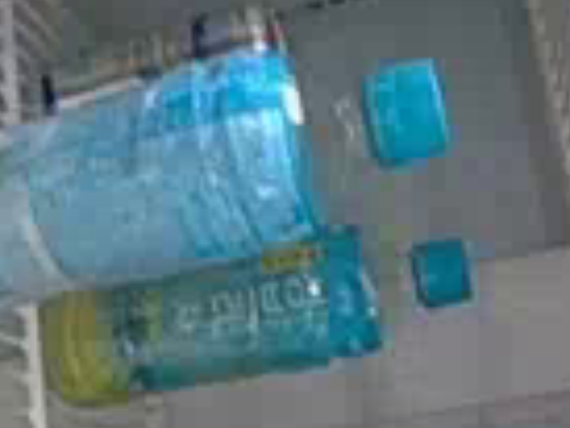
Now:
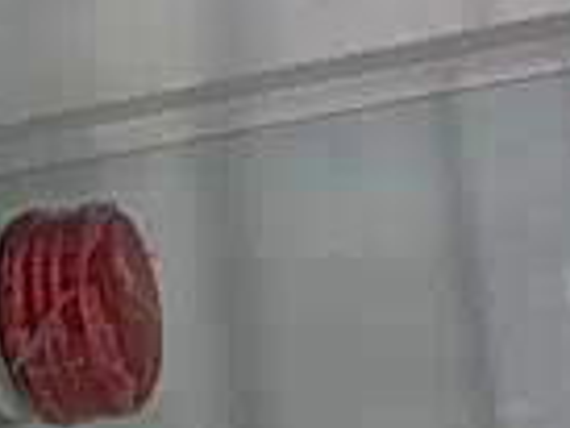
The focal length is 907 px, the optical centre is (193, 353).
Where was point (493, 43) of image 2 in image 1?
[507, 405]
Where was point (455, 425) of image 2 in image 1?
out of view
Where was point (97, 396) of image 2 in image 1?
out of view
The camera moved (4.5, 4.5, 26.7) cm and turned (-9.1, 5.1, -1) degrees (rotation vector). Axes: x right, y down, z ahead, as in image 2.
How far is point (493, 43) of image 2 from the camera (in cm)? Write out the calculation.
Same point in image 1: (507, 405)
Lens distortion: small
Without the rotation = (507, 405) rotated by (9.1, -5.1, 1) degrees = (420, 266)
Shift in y = 266 - 43 = 223 px
Pixels from centre = 266 - 353 = -87 px
Depth = (focal length × move down - pixels from centre × move ahead) / shift = (907 × 4.5 - (-87) × 26.7) / 223 = (4081.5 - (-2322.9)) / 223 = 6404.4 / 223 = 28.7 cm
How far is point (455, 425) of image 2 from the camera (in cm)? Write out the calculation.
Same point in image 1: out of view, so can't triangulate
Depth by eye ≈ 29.7 cm
